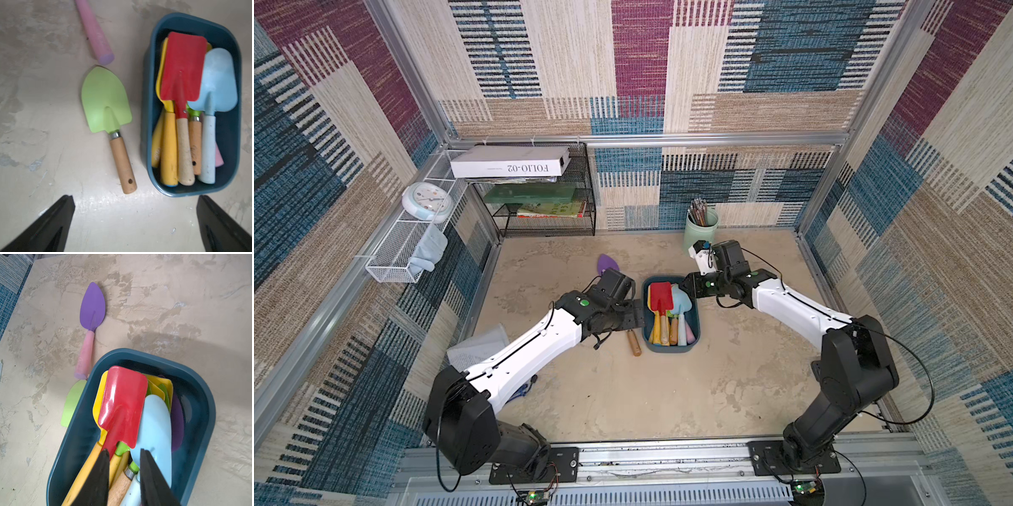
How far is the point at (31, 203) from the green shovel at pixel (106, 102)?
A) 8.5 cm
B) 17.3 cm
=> B
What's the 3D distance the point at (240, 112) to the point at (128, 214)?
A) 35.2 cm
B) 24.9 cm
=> B
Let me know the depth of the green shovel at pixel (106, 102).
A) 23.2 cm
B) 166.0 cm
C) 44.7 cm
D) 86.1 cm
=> A
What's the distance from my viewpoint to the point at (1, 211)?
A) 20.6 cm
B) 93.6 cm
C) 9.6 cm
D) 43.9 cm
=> A
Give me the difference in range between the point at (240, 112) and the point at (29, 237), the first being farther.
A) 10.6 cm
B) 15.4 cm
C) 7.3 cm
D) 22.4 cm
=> B
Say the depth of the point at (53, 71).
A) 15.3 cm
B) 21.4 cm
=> B
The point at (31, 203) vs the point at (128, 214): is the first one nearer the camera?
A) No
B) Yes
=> B
